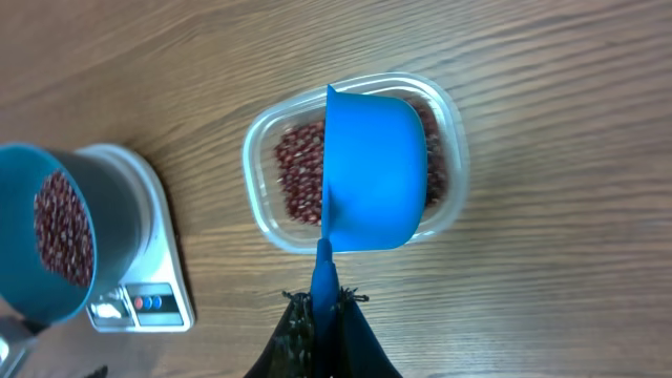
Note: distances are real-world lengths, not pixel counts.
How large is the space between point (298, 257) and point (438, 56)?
22.5cm

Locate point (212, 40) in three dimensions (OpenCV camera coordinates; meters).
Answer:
(-0.122, -0.149, 0.342)

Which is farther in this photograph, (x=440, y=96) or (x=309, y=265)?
(x=309, y=265)

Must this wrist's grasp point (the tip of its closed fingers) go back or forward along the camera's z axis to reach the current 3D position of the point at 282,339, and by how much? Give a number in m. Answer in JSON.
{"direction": "back", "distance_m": 0.028}

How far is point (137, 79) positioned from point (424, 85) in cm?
32.4

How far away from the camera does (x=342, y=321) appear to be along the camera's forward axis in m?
0.074

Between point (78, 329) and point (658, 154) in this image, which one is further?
point (78, 329)

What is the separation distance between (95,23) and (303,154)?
31.1cm

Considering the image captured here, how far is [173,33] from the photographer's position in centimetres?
35.5

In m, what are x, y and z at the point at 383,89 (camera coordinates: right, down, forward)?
(0.034, -0.066, 0.229)

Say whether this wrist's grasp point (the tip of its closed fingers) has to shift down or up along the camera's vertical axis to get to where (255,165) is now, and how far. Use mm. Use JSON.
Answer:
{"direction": "up", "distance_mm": 52}

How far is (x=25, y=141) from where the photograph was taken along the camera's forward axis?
0.444 meters

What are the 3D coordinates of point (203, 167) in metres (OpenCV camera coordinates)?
(-0.139, -0.021, 0.363)

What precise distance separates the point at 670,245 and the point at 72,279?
21.23 inches

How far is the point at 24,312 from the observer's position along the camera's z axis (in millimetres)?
323

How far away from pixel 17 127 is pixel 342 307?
56.6cm

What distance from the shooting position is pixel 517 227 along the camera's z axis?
0.277 meters

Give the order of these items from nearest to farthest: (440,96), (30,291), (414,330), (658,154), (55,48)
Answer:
1. (440,96)
2. (658,154)
3. (414,330)
4. (30,291)
5. (55,48)

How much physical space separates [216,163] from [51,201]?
17.9 centimetres

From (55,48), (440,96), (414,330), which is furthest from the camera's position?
(55,48)

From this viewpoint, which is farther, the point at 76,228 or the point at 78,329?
the point at 78,329

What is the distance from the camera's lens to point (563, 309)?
0.274m

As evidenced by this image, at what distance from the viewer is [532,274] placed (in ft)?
0.912

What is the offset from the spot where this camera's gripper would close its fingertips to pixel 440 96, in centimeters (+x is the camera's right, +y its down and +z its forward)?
(6.9, -9.3, 12.2)

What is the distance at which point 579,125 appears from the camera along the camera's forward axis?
0.256 m

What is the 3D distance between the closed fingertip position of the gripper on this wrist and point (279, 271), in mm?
266

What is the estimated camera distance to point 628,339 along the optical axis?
262 millimetres
